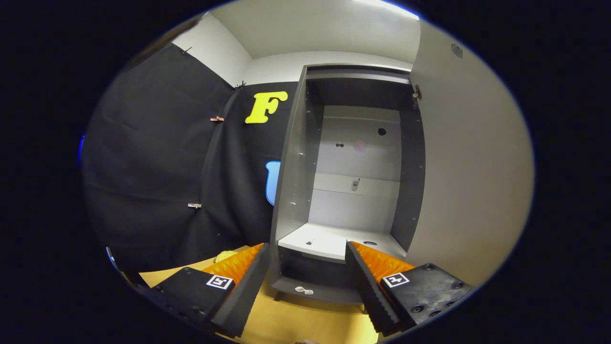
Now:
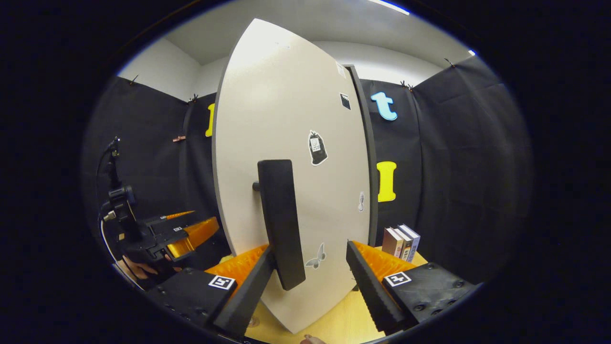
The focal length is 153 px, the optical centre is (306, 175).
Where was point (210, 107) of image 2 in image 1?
[257, 95]
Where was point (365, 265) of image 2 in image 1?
on the gripper
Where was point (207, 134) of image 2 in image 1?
[248, 120]
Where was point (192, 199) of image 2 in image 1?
[211, 181]
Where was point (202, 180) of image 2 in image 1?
[228, 166]
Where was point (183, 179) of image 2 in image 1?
[208, 160]
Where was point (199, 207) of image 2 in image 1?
[216, 190]
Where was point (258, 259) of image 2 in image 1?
on the gripper
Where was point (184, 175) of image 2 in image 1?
[210, 157]
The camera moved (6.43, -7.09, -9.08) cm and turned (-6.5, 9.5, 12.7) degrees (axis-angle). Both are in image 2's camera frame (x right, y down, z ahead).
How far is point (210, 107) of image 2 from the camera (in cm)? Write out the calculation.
In image 1: (257, 95)
Lens distortion: too large to triangulate
Depth by eye ~ 88.7 cm
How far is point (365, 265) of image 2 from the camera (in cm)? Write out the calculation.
In image 1: it moves with the camera, so can't triangulate
Depth by eye ~ 8.9 cm
